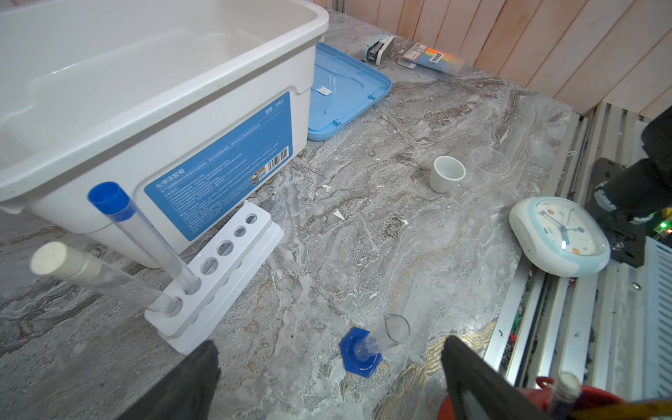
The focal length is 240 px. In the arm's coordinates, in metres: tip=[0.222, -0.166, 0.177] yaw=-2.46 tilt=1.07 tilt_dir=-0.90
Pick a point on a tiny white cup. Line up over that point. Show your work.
Tiny white cup: pixel (449, 171)
Where the gripper would land: (324, 376)
Offset right in the picture ≈ 0.189 m
Offset up in the picture ≈ 0.244 m
Picture right, in the arm's axes = (cos(yaw), sin(yaw)) = (cos(-2.46), sin(-2.46)) = (-0.777, -0.630)
Picture up, in the arm's axes = (-sin(yaw), cos(yaw)) = (0.630, -0.777)
Move = offset right · picture right + offset up · picture up = 0.189 · (-0.777, -0.630) + 0.244 · (0.630, -0.777) = (0.007, -0.309) m
Target = tip + move = (0.222, -0.166) + (0.007, -0.309) = (0.229, -0.475) m
Length of the move = √(0.007² + (-0.309)²) = 0.309 m
Lined up to begin with (within 0.02 m)? 0.309 ≥ 0.02, so no
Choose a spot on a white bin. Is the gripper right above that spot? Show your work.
White bin: pixel (108, 64)
Where the gripper would land: (324, 376)
Offset right in the picture ≈ -0.271 m
Offset up in the picture ≈ 0.304 m
Picture right, in the arm's axes = (cos(yaw), sin(yaw)) = (cos(-2.46), sin(-2.46)) = (-0.777, -0.630)
Picture up, in the arm's axes = (-sin(yaw), cos(yaw)) = (0.630, -0.777)
Move = offset right · picture right + offset up · picture up = -0.271 · (-0.777, -0.630) + 0.304 · (0.630, -0.777) = (0.402, -0.065) m
Target = tip + move = (0.222, -0.166) + (0.402, -0.065) = (0.624, -0.231) m
Length of the move = √(0.402² + (-0.065)²) = 0.407 m
Lined up (within 0.02 m)? 0.407 ≥ 0.02, so no
